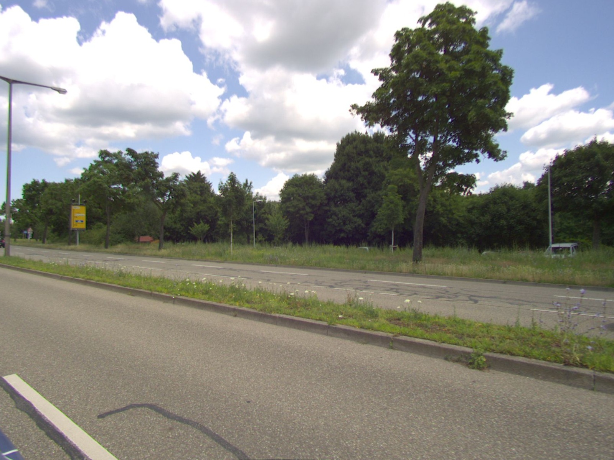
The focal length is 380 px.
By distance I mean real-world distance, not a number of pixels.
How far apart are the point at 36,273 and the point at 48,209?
39.7 metres

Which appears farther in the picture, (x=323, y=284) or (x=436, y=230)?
(x=436, y=230)

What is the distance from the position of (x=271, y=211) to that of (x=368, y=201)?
1648cm

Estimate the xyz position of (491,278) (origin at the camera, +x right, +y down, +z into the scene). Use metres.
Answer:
(7.28, 1.89, 15.67)

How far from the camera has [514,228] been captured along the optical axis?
123 ft

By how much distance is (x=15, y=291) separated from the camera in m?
10.4

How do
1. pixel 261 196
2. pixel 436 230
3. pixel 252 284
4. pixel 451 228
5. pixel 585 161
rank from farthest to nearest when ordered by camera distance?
pixel 261 196 → pixel 436 230 → pixel 451 228 → pixel 585 161 → pixel 252 284

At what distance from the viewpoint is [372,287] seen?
12.6 meters

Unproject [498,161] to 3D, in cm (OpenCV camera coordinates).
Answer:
(921, -320, 1908)

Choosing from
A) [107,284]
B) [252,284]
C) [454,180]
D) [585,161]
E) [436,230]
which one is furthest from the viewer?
[436,230]

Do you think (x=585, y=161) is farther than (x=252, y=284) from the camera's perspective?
Yes

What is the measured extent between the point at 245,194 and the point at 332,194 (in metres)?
19.3

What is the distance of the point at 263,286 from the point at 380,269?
8.55 metres

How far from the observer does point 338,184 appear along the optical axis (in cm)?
4645

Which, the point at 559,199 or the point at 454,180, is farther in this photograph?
the point at 559,199

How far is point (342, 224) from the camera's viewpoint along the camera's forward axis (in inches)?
1767

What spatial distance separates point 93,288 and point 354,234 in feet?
119

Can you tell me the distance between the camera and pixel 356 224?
1740 inches

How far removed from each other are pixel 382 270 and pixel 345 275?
200 cm

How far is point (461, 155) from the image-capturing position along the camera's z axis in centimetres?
1778

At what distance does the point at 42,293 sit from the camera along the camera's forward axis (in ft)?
32.6

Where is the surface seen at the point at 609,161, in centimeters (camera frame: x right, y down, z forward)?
(2063, -459, 2760)

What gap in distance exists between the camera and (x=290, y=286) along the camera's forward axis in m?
12.5
